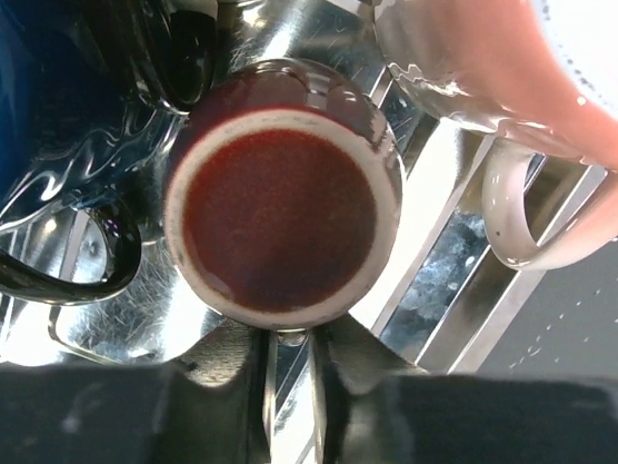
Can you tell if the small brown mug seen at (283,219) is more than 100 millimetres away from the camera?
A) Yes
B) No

B

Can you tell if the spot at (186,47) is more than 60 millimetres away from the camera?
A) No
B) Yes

B

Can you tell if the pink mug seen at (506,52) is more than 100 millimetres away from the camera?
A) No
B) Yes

A

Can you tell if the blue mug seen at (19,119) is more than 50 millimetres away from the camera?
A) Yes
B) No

A

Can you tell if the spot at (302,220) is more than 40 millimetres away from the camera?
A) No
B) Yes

B

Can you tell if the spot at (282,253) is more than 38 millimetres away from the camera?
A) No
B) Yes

B

